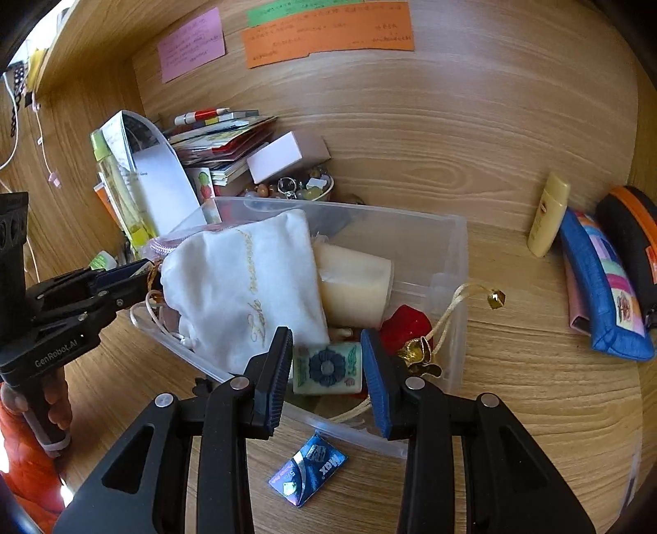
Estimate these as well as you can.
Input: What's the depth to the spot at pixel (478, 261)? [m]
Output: Around 0.238m.
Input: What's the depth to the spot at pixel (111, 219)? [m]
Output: Around 0.323m.
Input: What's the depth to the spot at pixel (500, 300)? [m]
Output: Around 0.117m.
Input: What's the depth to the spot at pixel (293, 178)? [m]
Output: Around 0.274m.
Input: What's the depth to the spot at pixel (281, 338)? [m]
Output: Around 0.105m.
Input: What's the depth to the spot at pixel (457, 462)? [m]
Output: Around 0.113m.
